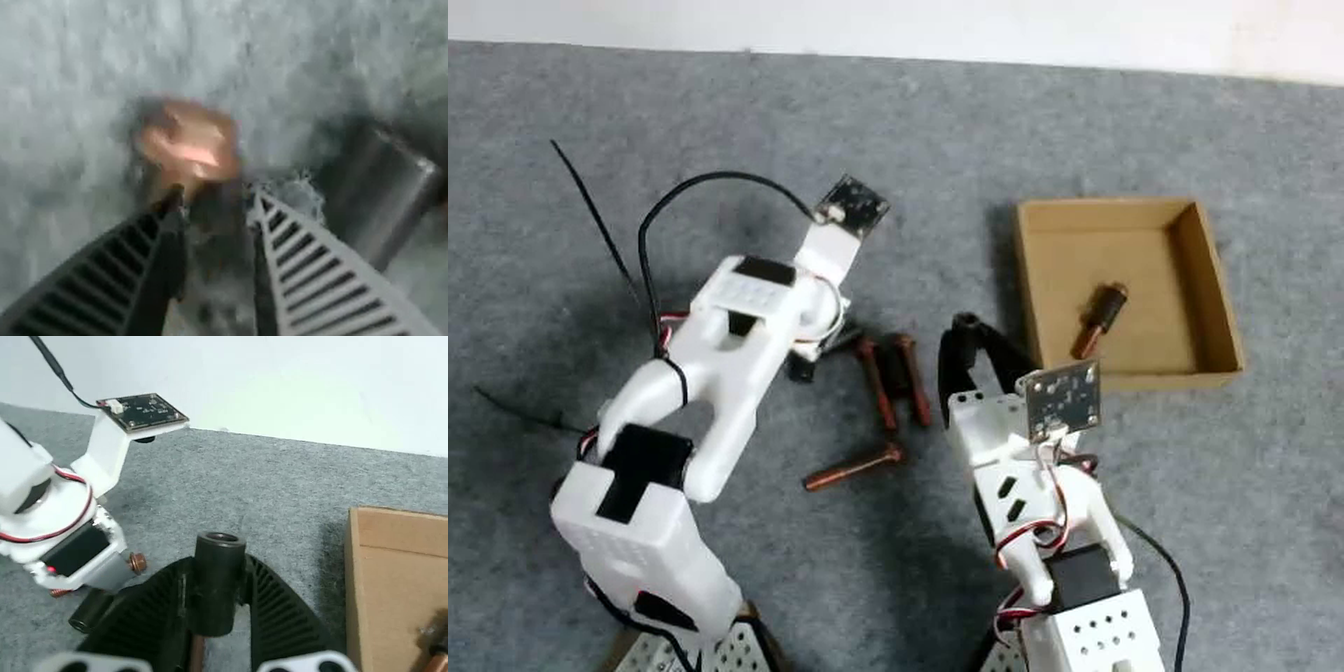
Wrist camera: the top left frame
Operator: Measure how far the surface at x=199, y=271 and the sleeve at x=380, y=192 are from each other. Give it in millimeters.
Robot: The sleeve at x=380, y=192 lies at a distance from the surface at x=199, y=271 of about 41 millimeters.
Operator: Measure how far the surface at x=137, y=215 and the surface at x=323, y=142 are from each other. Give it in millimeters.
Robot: The surface at x=323, y=142 lies at a distance from the surface at x=137, y=215 of about 38 millimeters.
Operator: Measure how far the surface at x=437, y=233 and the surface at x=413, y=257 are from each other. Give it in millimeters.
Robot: The surface at x=413, y=257 lies at a distance from the surface at x=437, y=233 of about 6 millimeters.
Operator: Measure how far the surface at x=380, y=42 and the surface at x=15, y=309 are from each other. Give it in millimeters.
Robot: The surface at x=15, y=309 lies at a distance from the surface at x=380, y=42 of about 78 millimeters.
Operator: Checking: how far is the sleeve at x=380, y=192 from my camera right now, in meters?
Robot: From the lens, the sleeve at x=380, y=192 is about 0.111 meters away.
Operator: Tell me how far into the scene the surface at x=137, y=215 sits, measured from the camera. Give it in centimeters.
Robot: The range from the camera to the surface at x=137, y=215 is 11.7 centimeters.
